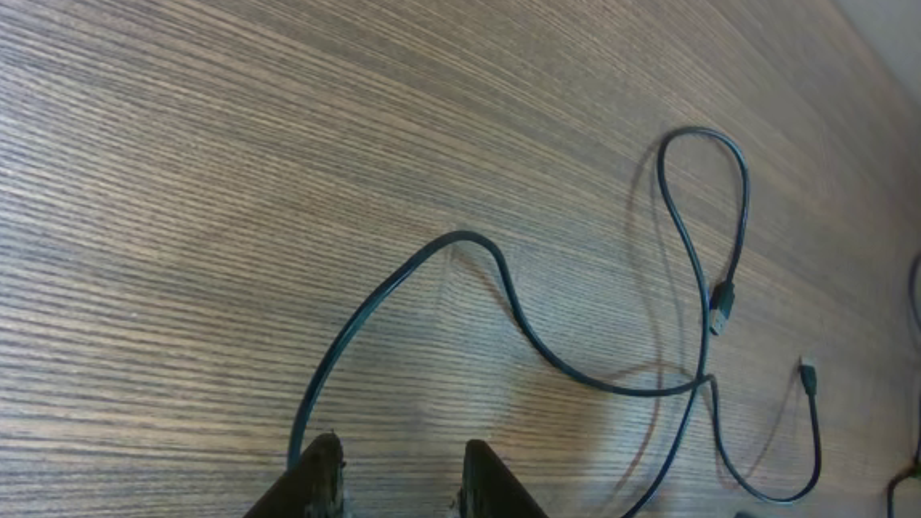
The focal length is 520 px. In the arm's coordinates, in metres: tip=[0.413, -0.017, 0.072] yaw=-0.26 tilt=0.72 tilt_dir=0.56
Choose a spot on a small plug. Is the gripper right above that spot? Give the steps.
Small plug: pixel (722, 299)
Where the gripper would land: (267, 392)
Error right in the image ≈ 0.275 m
Error up in the image ≈ 0.035 m
Image right, in the arm's axes = (cos(yaw), sin(yaw)) = (cos(-0.26), sin(-0.26)) = (0.966, -0.257)
Image up, in the arm's axes = (-sin(yaw), cos(yaw)) = (0.257, 0.966)
Move = error right × image right + error up × image up = 0.275 × (0.966, -0.257) + 0.035 × (0.257, 0.966) = (0.275, -0.037) m
Goal = tip + move = (0.413, -0.017) + (0.275, -0.037) = (0.688, -0.054) m
Distance to move = √(0.275² + (-0.037)²) = 0.277 m
Lined up (within 0.02 m)? 0.277 ≥ 0.02, so no
